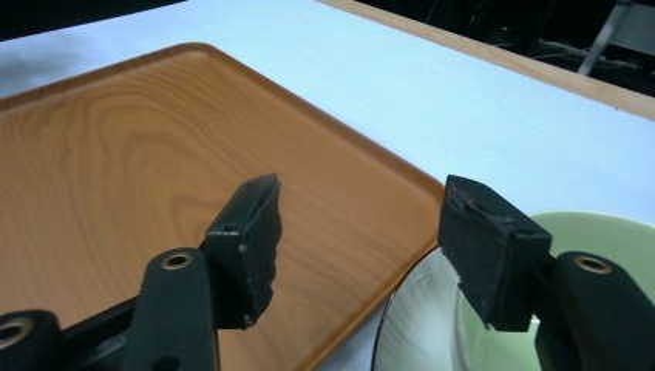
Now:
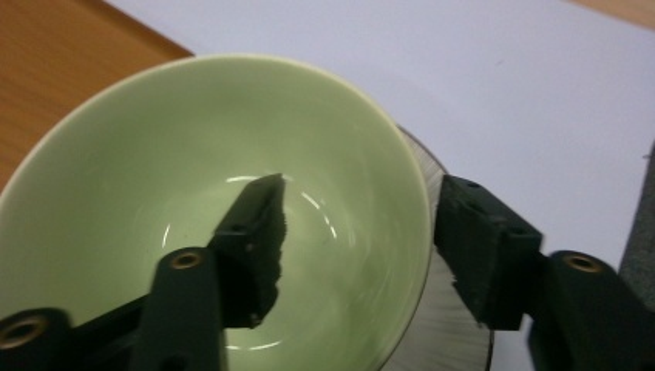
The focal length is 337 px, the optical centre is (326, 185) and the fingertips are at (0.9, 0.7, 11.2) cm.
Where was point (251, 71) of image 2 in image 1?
[607, 227]
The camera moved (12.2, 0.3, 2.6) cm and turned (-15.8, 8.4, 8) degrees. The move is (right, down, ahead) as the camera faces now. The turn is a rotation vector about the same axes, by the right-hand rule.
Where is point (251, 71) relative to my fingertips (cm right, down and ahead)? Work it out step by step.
Match in image 1: (607, 227)
Lens distortion: small
Corrected for the turn = (607, 227) rotated by (15.8, -8.4, -8) degrees = (533, 101)
Parallax in x = 533 - 251 = 282 px
Pixels from centre = 533 - 326 = 207 px
Depth = (focal length * move right - pixels from centre * move ahead) / parallax = (337 * 12.2 - 207 * 2.6) / 282 = (4111.4 - 538.2) / 282 = 3573.2 / 282 = 12.7 cm
Right of the camera = (x - centre x) * depth / focal length = (251 - 326) * 12.7 / 337 = -2.8 cm
Down from the camera = (y - centre y) * depth / focal length = (71 - 185) * 12.7 / 337 = -4.3 cm
Offset = (right, down, depth) - fingertips = (-2.8, -4.3, 12.7) - (0.9, 0.7, 11.2) = (-3.7, -5.0, 1.5) cm
Is that point where the fingertips would close? no
